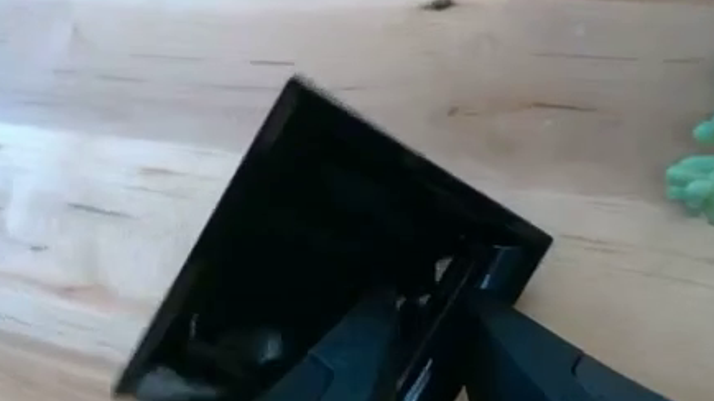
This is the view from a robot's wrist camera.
In terms of distance to the camera, between pixel x=693, y=53 and pixel x=482, y=360 the larger belongs to pixel x=693, y=53.
The estimated depth of pixel x=642, y=170 from the camera is 11.2 cm.
For pixel x=20, y=276 versus pixel x=428, y=13, closer to the camera is pixel x=428, y=13.
distance from pixel x=482, y=360 to pixel x=602, y=342 is roughly 4.1 cm
The distance separating pixel x=20, y=276 and pixel x=428, y=13 is roughly 13.5 cm.
Measured point to point, pixel x=693, y=53 and pixel x=99, y=50 are 15.2 cm apart.
Of the two, pixel x=602, y=342 and pixel x=99, y=50, the one nearest the camera is pixel x=602, y=342.
